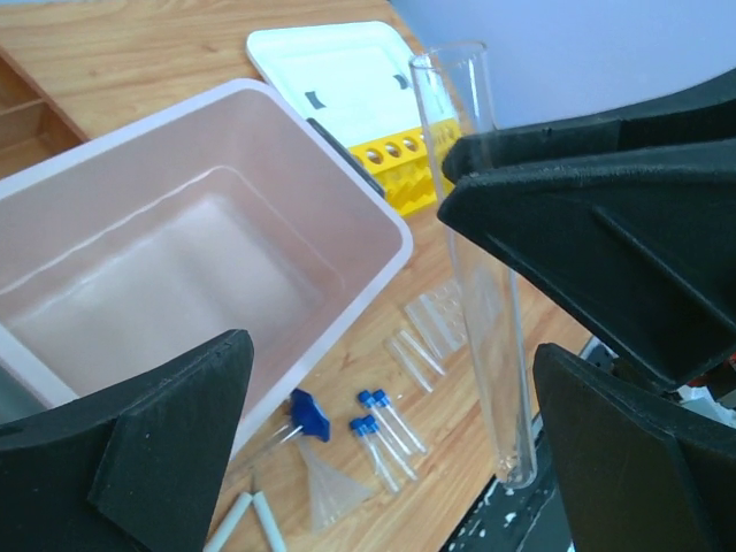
the blue cap at (309, 419) lateral offset from jaws (cm; use signs: + is left) ... 7.4
gripper advance needed to reach the blue cap at (309, 419) (cm) ... 10.6
